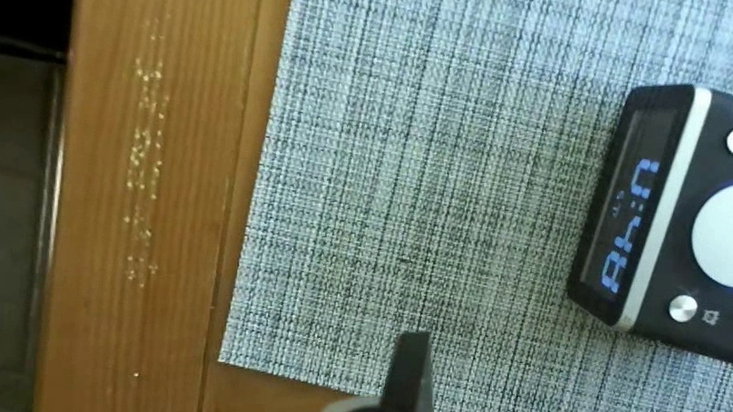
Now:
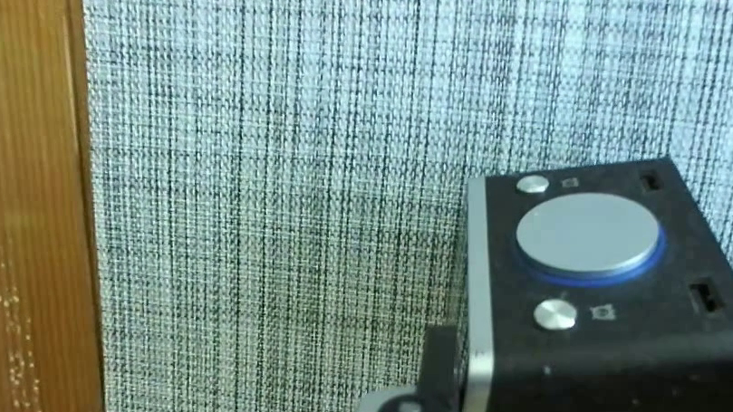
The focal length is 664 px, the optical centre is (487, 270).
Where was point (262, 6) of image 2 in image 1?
out of view
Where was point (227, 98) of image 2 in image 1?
out of view
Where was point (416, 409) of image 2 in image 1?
on the gripper
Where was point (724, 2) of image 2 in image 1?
out of view
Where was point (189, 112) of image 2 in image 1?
out of view
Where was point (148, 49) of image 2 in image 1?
out of view
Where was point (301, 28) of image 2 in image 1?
out of view
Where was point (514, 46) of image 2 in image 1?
out of view
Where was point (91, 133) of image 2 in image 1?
out of view
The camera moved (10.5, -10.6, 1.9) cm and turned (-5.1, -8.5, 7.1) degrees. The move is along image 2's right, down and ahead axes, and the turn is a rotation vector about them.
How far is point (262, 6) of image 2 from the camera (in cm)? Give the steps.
In image 1: out of view, so can't triangulate
Depth ≈ 25.0 cm
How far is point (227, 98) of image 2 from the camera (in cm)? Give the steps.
In image 1: out of view, so can't triangulate
Depth ≈ 26.1 cm
